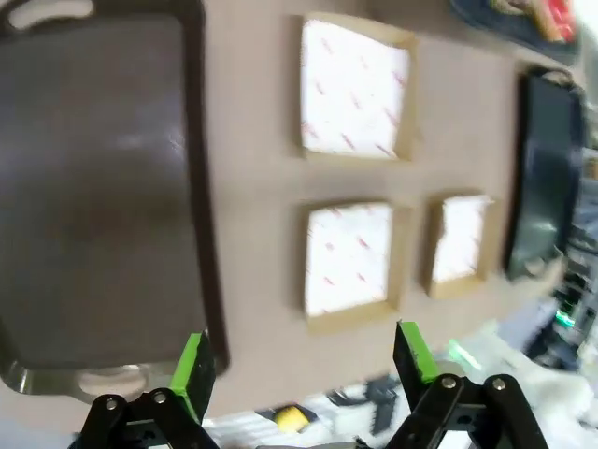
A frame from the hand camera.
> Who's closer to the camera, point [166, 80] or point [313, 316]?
Going with point [166, 80].
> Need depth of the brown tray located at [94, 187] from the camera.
Roughly 265 mm.
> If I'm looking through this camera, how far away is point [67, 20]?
204 mm or so.
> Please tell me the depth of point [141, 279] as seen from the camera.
Estimated at 307 mm.
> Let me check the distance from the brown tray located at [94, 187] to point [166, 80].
About 114 mm.
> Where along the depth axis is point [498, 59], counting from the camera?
Approximately 399 mm.
